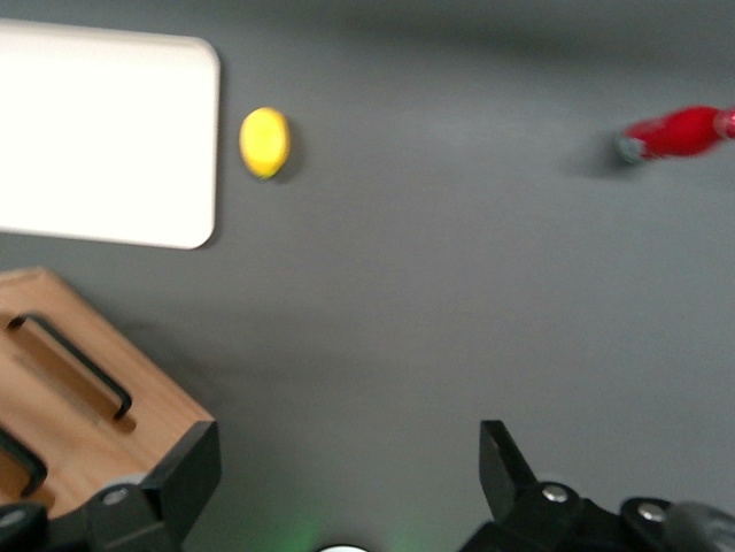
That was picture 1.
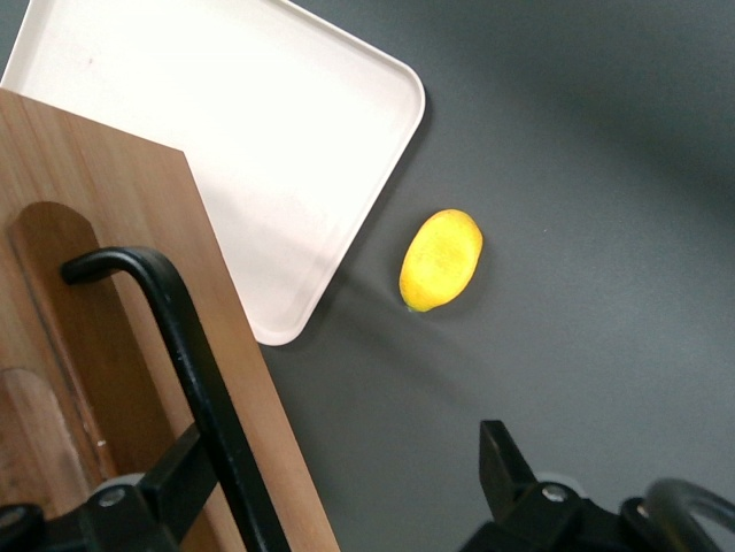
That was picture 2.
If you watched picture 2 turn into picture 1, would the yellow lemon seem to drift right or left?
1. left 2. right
1
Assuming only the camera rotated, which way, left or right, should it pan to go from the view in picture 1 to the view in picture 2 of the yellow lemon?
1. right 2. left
2
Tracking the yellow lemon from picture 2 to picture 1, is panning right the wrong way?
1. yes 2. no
1
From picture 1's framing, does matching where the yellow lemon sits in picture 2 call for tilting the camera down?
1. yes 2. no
2
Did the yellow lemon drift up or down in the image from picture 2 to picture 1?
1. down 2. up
2
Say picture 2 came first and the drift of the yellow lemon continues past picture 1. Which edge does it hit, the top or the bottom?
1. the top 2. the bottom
1
